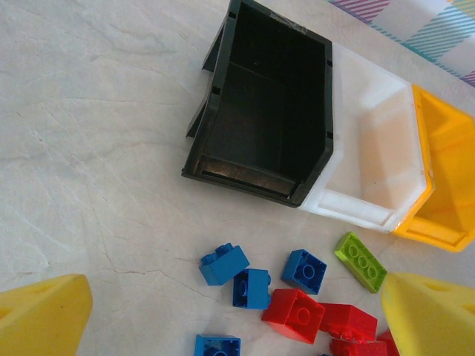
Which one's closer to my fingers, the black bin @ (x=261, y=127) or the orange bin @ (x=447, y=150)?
the black bin
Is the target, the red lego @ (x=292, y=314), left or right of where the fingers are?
right
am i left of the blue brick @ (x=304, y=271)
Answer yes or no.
yes
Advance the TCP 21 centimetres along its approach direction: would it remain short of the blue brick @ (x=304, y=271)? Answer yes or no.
no
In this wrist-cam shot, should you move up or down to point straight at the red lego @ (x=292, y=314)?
down
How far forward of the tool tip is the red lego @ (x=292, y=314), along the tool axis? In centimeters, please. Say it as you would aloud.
ten centimetres
